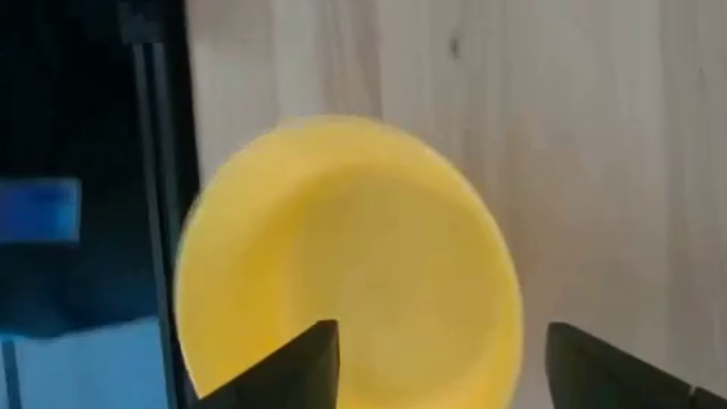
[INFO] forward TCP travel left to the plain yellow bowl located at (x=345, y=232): 3.9 cm
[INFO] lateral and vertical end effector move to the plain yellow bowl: Left by 2.6 cm, up by 1.6 cm
